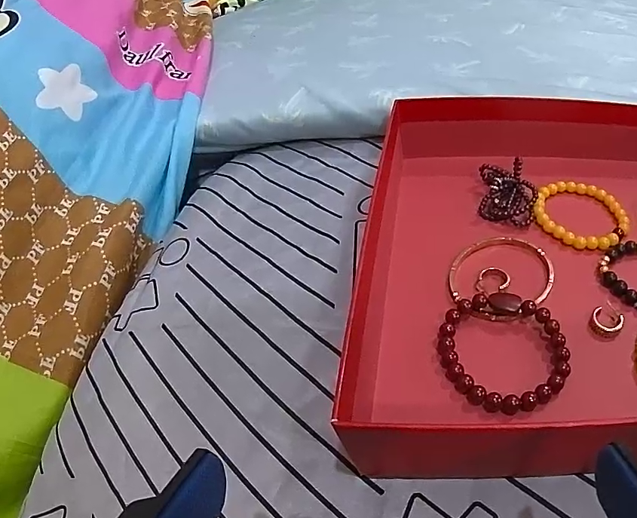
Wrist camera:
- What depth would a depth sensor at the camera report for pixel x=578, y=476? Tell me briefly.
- Close to 145 mm.
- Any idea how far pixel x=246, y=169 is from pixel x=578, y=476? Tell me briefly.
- The distance is about 317 mm.
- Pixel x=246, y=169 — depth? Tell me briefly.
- The camera is 370 mm from pixel x=246, y=169.
